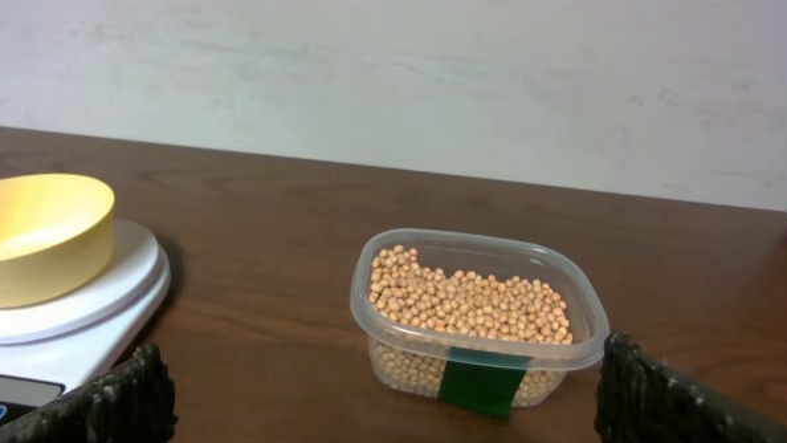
Which of the yellow bowl at pixel (x=35, y=219) or the scale at pixel (x=35, y=349) is nearest the gripper's fingertips?
The scale.
